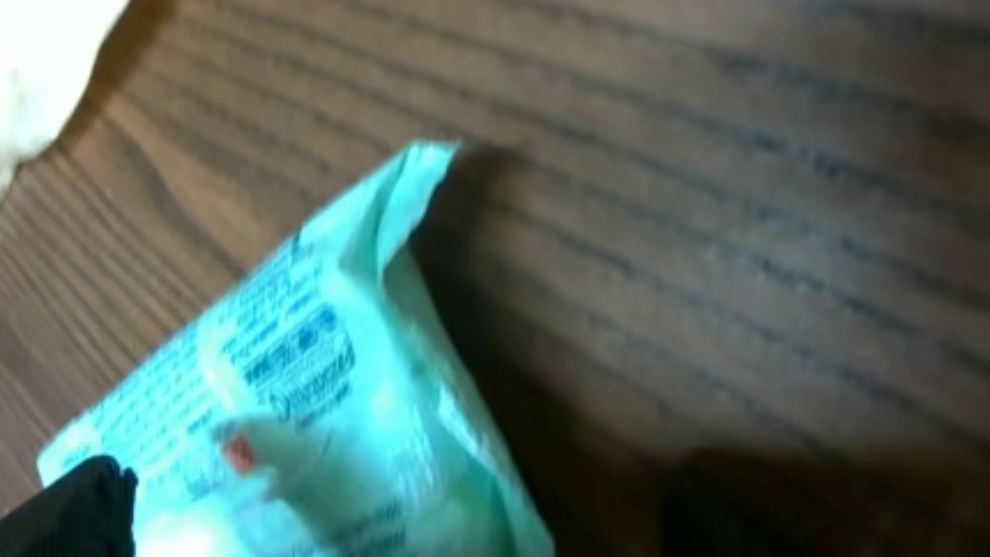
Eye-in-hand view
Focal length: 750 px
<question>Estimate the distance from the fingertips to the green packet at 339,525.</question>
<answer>About 1.0 centimetres straight-line.</answer>
